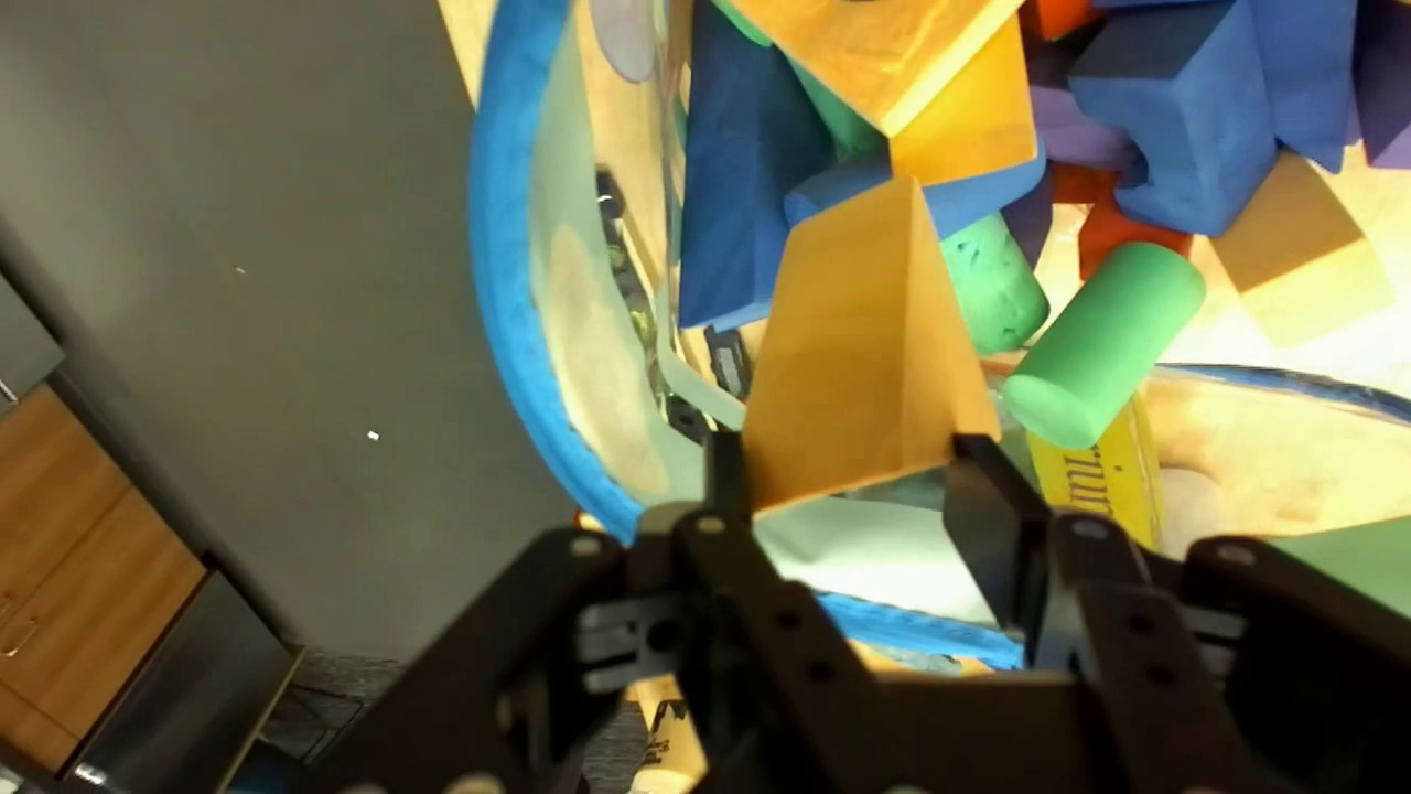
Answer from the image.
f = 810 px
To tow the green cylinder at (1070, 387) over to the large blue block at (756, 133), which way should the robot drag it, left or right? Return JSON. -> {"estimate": "left"}
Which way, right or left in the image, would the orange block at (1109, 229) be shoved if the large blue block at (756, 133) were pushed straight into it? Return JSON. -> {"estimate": "right"}
